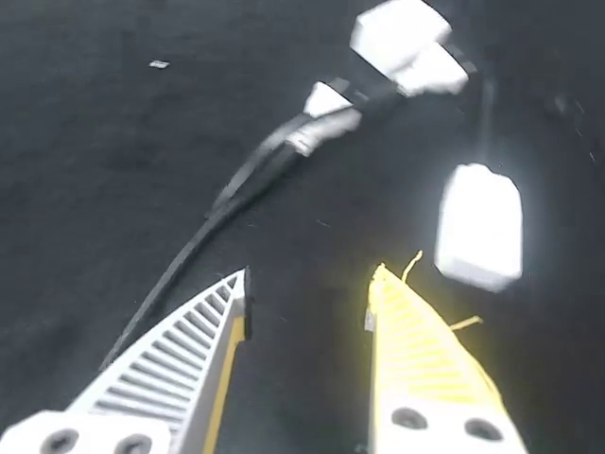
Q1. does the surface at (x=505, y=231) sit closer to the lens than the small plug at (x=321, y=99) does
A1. Yes

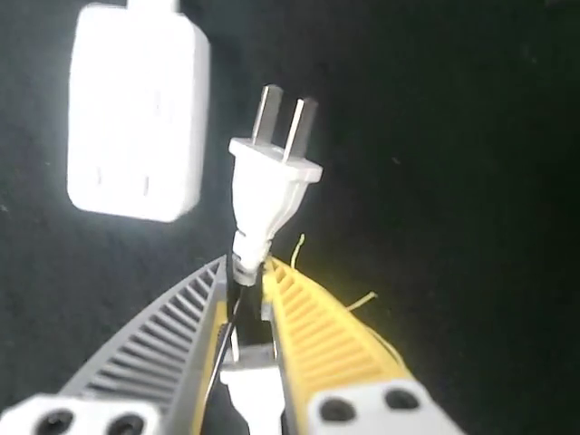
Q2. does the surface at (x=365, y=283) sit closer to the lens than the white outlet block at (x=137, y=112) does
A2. No

